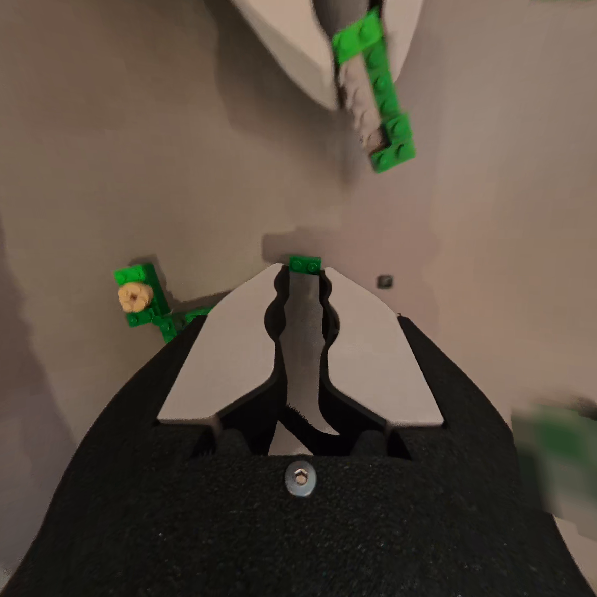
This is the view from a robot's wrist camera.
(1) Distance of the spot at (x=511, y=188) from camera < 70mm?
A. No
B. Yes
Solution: A
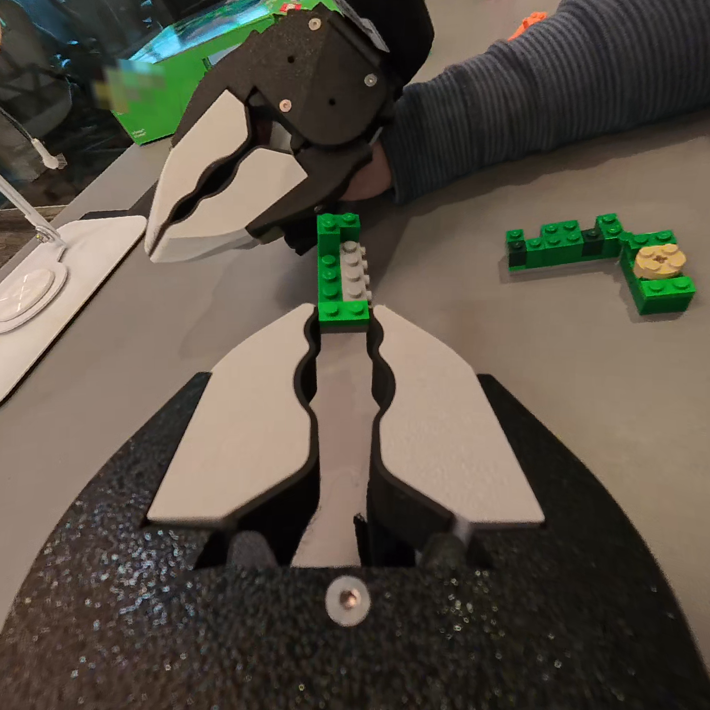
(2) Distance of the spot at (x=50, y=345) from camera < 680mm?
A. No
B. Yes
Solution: B
